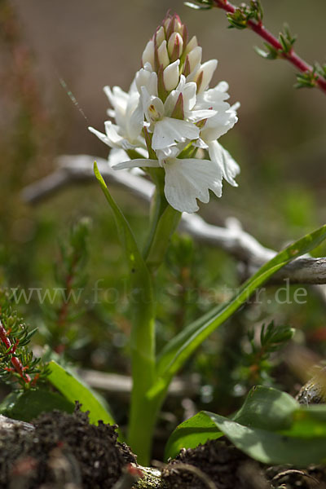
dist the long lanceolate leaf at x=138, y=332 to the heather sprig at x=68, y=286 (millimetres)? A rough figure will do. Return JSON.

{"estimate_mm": 46}

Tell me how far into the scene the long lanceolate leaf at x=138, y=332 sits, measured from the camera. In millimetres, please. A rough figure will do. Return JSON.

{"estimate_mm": 239}

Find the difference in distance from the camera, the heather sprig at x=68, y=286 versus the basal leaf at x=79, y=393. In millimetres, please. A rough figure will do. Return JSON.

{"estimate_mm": 44}

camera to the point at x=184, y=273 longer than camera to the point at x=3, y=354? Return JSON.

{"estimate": true}

